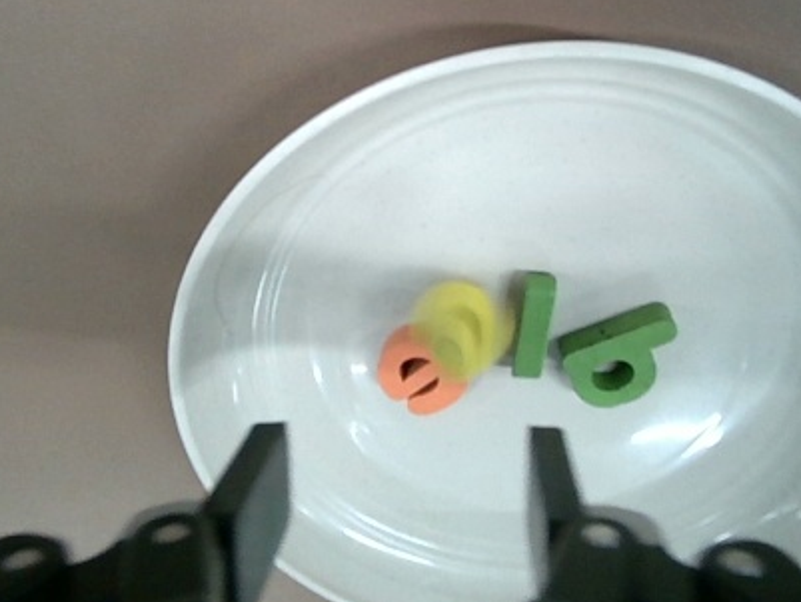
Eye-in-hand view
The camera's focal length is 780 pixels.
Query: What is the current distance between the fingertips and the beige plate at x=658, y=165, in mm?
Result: roughly 93 millimetres
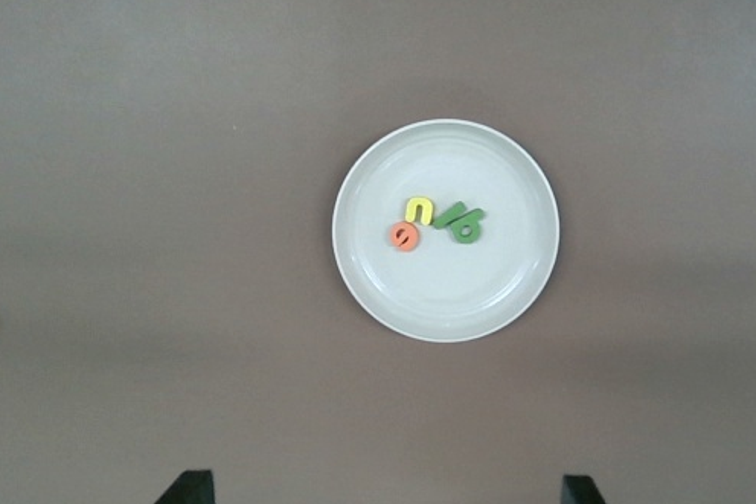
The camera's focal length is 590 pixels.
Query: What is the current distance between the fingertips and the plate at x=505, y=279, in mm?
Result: roughly 392 millimetres
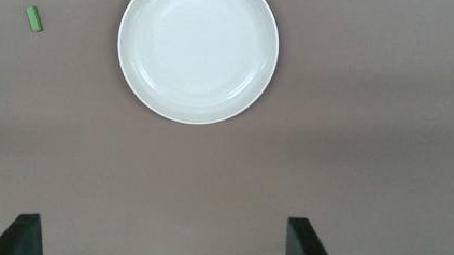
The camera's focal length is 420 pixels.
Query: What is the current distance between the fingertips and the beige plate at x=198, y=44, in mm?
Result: roughly 384 millimetres
